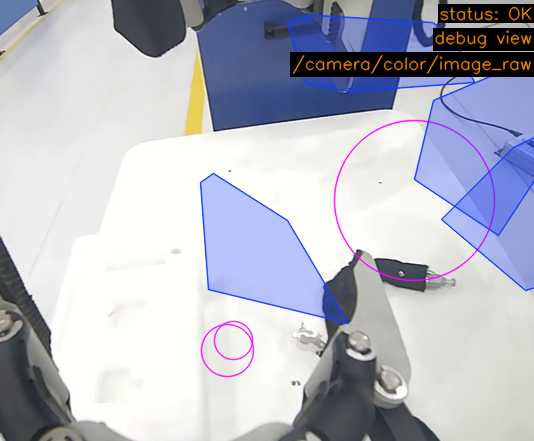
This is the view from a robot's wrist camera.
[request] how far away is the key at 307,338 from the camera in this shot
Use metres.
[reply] 0.41 metres
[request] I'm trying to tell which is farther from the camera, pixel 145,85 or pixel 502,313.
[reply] pixel 145,85
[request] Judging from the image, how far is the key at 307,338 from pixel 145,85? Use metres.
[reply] 2.36 metres
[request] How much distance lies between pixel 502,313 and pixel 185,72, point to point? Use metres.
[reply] 2.39 metres
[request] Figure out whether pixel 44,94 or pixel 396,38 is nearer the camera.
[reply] pixel 396,38
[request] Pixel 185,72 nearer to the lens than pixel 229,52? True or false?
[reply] false
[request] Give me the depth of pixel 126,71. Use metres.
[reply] 2.46 metres
